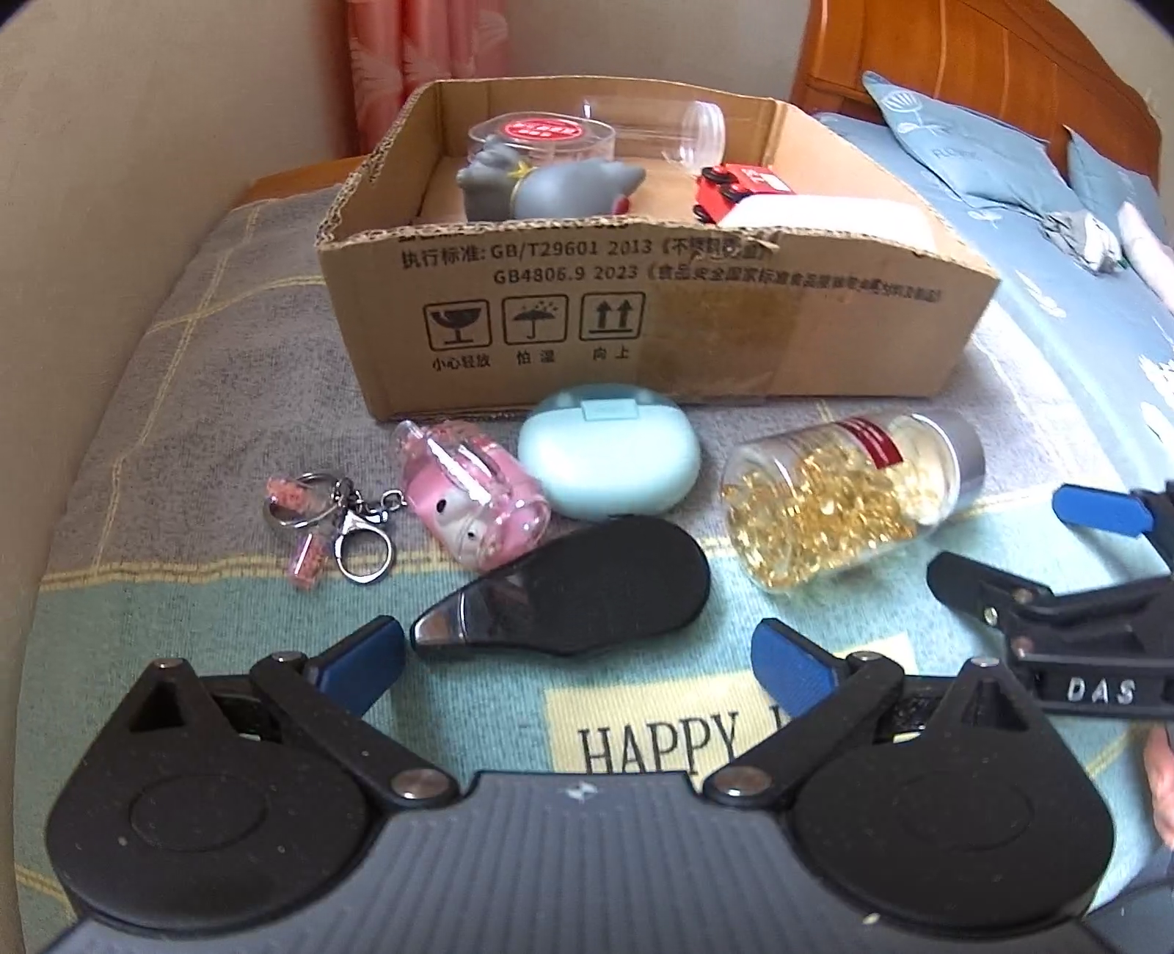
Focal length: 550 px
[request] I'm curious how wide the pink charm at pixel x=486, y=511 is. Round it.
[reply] about 3 centimetres
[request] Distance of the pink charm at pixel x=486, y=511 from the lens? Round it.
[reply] about 15 centimetres
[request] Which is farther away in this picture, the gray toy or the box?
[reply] the gray toy
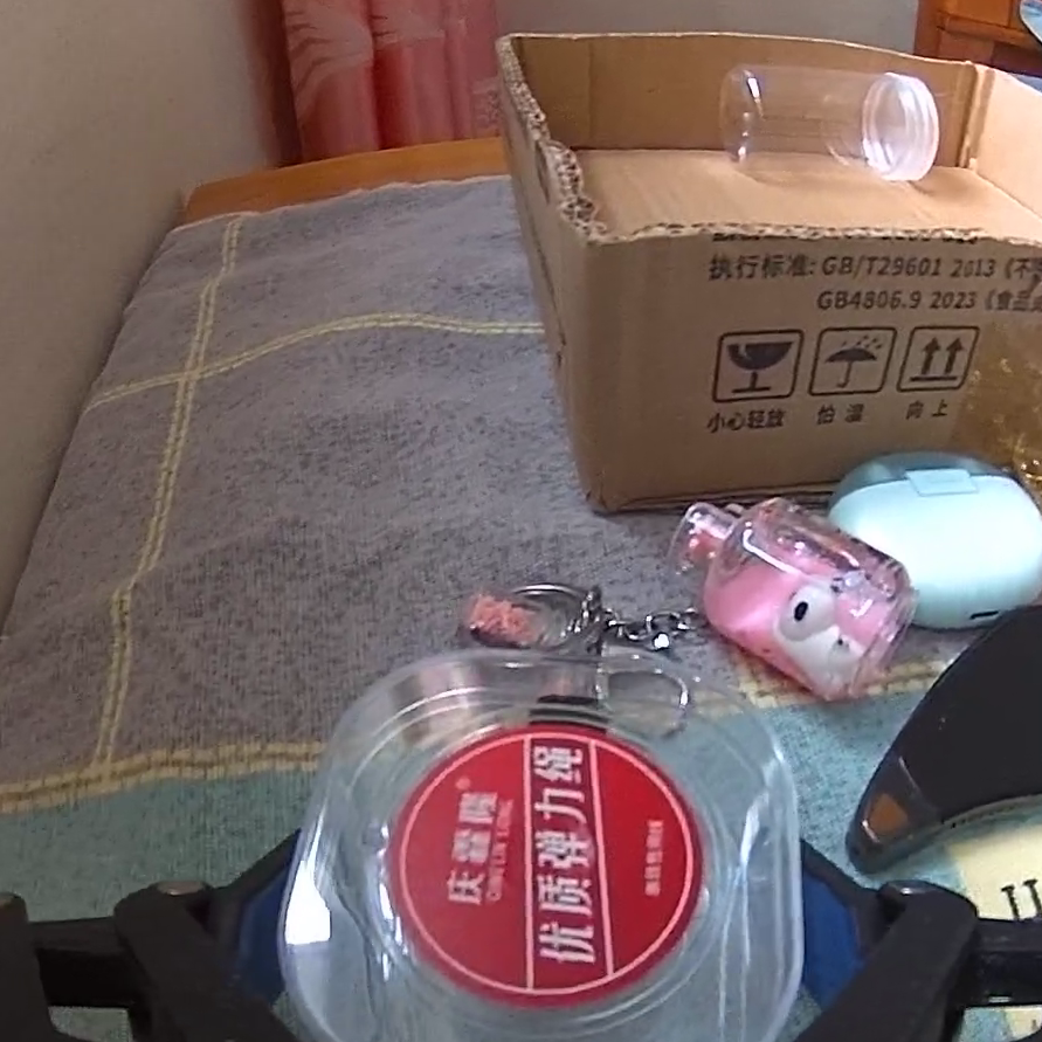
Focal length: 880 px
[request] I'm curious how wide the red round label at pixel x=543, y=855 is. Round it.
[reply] about 4 centimetres
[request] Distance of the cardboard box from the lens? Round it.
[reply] about 18 centimetres
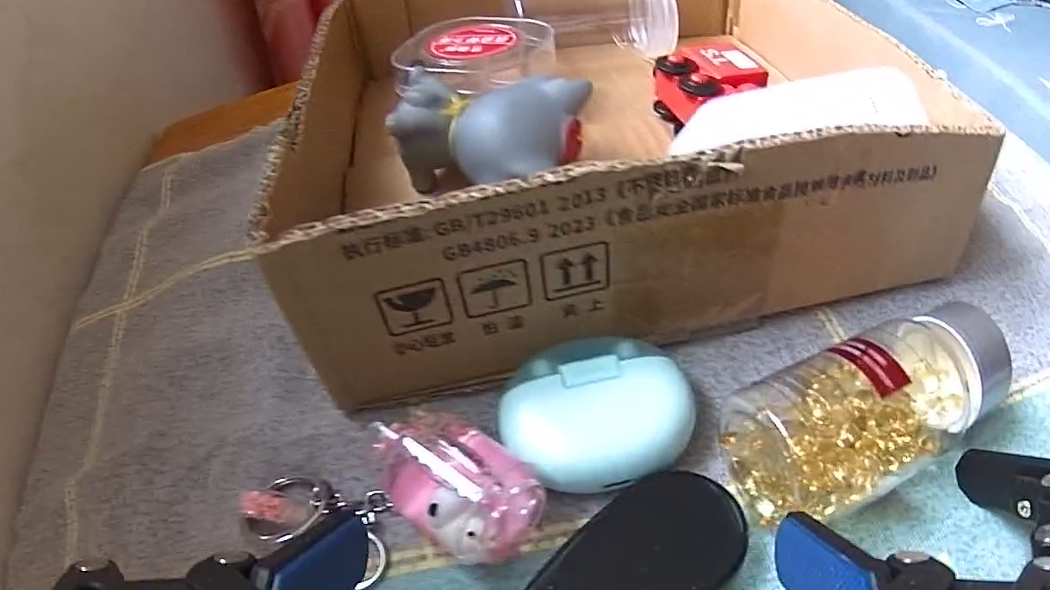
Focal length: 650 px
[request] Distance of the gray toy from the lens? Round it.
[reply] about 22 centimetres
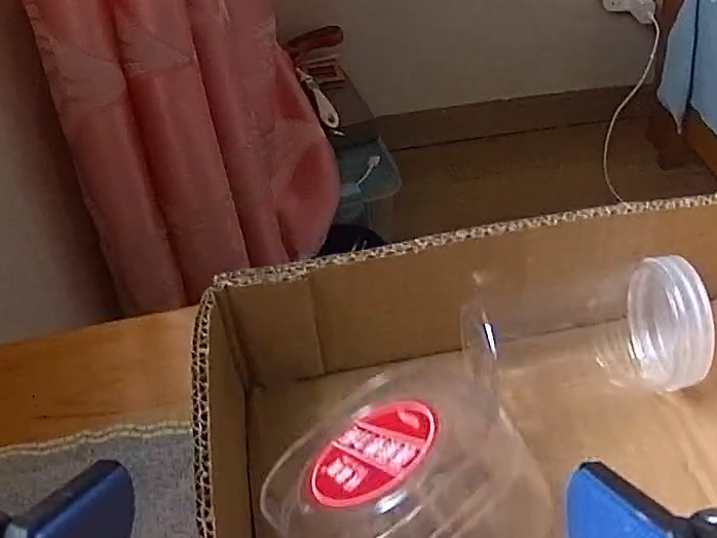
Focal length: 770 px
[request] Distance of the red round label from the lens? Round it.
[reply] about 24 centimetres
